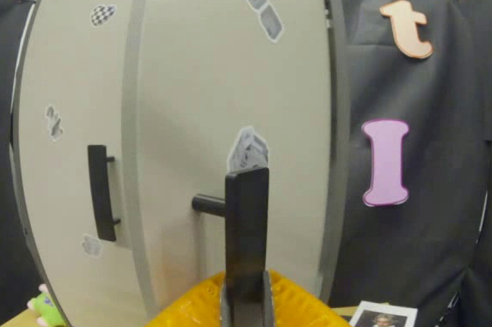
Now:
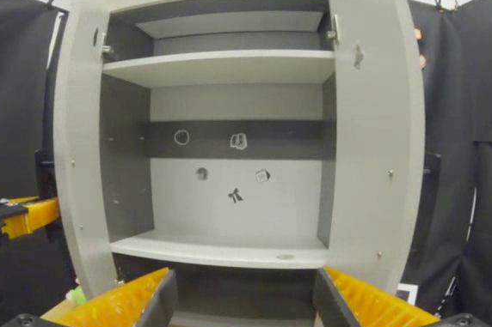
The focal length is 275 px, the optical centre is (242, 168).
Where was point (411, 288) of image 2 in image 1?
[411, 306]
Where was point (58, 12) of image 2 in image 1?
[32, 4]
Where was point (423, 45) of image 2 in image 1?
[428, 31]
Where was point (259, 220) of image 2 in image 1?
hidden
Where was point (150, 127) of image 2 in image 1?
hidden
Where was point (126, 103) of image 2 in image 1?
hidden
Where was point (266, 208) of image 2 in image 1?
hidden
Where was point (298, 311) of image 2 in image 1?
out of view
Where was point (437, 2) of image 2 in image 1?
out of view
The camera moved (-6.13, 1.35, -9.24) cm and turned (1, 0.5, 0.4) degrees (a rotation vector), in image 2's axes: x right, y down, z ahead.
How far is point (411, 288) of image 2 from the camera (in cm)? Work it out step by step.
Match in image 1: (411, 306)
Lens distortion: too large to triangulate
Depth by eye ≈ 47.0 cm
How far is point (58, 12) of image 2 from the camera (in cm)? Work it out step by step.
Match in image 1: (32, 4)
Lens distortion: too large to triangulate
Depth by eye ≈ 59.1 cm
